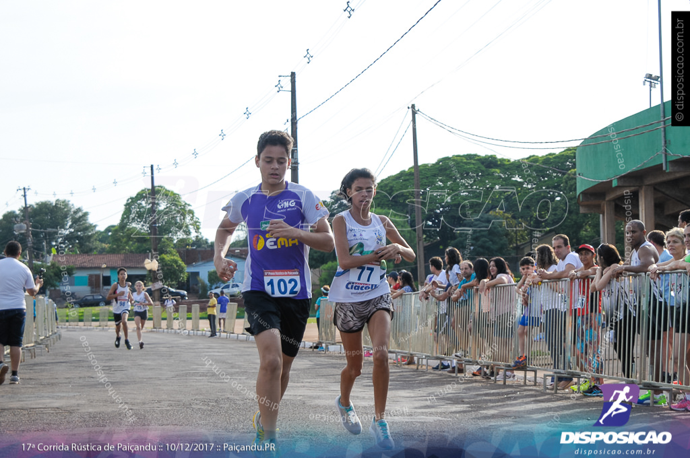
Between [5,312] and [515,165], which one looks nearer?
[5,312]

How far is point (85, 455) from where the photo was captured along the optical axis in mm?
4488

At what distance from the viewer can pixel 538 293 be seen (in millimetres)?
10070

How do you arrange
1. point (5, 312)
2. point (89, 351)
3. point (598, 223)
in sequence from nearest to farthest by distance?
point (5, 312), point (89, 351), point (598, 223)

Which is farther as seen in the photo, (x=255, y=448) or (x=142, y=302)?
(x=142, y=302)

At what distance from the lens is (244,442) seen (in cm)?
494

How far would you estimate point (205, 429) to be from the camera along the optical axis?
5.50m

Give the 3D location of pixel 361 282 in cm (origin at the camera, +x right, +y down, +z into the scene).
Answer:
(12, 39, 542)

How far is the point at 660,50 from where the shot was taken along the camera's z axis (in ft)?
65.5

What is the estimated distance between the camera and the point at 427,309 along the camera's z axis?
1345 centimetres

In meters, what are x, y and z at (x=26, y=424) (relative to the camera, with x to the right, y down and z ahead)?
(-2.43, 1.49, 5.75)

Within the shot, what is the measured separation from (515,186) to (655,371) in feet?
199

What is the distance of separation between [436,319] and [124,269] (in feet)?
29.3

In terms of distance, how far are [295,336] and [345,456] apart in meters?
0.80

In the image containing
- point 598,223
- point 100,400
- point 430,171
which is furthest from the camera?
point 430,171

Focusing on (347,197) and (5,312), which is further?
(5,312)

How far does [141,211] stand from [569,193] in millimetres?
41625

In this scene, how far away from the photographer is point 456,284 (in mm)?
12664

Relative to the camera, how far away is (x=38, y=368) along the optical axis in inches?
508

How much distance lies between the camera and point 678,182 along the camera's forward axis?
26.1 meters

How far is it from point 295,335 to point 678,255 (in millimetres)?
5142

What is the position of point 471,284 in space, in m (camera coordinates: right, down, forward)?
(2.00, 0.88, 11.91)

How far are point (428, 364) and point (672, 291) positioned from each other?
20.9ft
